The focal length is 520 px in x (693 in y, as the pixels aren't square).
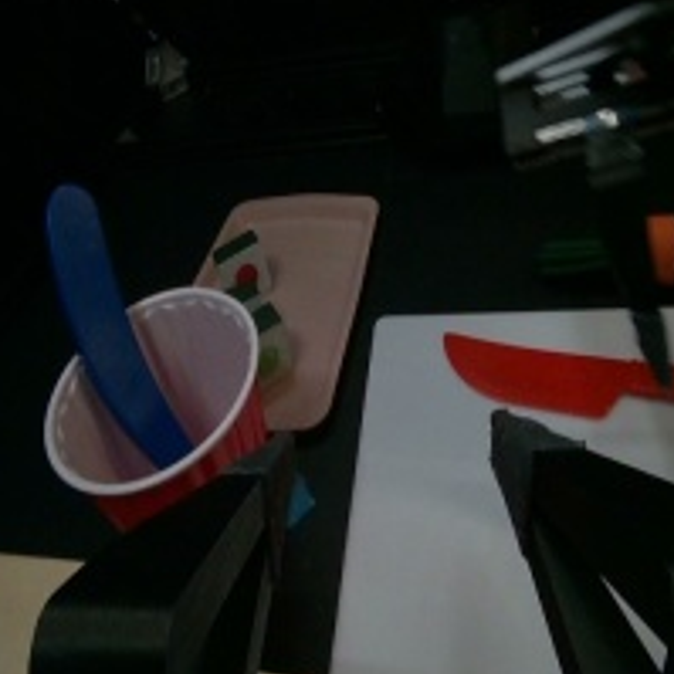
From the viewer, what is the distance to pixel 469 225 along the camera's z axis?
0.436 m

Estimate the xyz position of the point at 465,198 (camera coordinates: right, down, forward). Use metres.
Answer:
(0.114, -0.092, 0.460)

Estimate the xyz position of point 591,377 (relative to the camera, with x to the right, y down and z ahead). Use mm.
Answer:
(157, 19, 312)

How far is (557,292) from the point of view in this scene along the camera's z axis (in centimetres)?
36.6

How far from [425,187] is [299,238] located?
0.121 m

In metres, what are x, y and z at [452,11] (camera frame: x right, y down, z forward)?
(0.104, -0.220, 0.472)

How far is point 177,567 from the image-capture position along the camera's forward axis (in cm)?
8.6

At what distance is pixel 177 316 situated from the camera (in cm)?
27.9

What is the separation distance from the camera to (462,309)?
37.7 centimetres

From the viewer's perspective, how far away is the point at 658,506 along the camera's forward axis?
8.4 centimetres

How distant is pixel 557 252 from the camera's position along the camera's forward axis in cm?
36.9

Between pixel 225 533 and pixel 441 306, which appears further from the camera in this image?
pixel 441 306

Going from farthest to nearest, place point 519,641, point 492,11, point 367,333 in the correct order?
point 492,11, point 367,333, point 519,641

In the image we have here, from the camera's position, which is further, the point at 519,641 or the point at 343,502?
the point at 343,502

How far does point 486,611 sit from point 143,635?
21.3 cm

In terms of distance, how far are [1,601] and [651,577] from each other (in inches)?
8.03

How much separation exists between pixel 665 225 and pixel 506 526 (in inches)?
7.70

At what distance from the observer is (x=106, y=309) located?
0.255m

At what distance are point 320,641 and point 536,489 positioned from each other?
17.9 centimetres

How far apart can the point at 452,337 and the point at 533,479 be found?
249mm

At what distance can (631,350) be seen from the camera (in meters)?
0.320

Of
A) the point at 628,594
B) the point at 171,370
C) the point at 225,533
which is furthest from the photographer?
the point at 171,370

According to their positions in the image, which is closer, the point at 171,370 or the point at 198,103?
the point at 171,370
